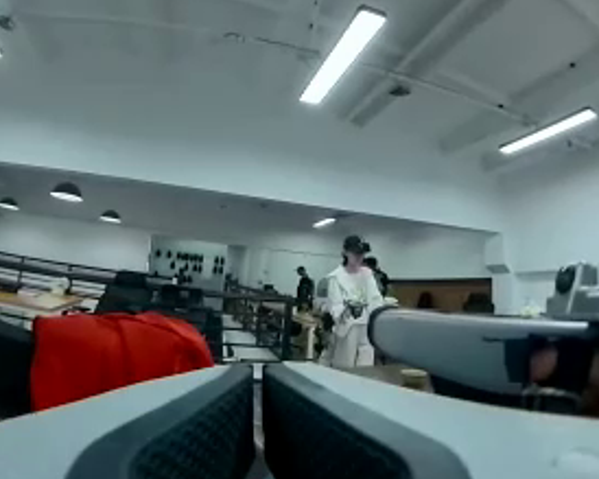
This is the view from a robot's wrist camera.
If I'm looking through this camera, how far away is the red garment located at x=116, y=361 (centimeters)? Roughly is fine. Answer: 29 cm
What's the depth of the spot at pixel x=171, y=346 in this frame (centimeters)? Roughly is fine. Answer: 33 cm
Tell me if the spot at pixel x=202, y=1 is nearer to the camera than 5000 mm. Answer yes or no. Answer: yes
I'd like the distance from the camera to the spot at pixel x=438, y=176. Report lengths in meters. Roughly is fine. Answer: 5.13 m
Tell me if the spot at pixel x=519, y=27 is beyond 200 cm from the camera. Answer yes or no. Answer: yes
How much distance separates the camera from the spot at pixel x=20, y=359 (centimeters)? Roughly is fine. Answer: 28 cm
